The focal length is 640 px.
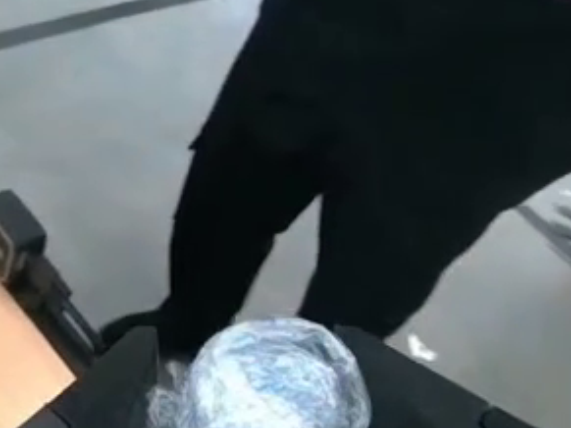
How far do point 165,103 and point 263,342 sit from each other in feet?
6.20

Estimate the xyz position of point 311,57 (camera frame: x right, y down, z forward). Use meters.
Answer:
(0.023, -0.157, 0.663)

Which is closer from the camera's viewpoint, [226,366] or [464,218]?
[226,366]

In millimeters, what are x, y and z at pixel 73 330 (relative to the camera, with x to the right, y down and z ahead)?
(-143, 79, 411)

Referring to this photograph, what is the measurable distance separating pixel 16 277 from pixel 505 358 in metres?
1.62

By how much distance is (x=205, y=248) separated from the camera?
3.091 ft

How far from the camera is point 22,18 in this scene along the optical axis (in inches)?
74.92

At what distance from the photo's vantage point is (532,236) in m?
2.19

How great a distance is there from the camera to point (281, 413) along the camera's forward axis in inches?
3.28

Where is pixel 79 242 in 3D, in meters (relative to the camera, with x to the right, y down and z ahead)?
(-0.495, 0.068, 1.475)

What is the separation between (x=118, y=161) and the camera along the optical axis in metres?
1.69

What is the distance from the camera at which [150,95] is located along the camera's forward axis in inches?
74.97

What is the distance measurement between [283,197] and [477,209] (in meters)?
0.25

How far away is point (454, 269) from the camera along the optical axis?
6.379 ft

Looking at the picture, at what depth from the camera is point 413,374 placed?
0.282ft

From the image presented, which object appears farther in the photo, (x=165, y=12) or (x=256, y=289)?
(x=165, y=12)

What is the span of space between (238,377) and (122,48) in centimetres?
205.5

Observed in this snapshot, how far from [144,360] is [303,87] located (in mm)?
622

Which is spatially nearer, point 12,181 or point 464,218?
point 464,218

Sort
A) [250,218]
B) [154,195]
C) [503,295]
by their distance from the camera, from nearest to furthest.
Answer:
[250,218] → [154,195] → [503,295]

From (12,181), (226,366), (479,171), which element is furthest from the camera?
(12,181)

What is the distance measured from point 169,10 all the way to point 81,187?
91.7 cm

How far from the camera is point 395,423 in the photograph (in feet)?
0.26
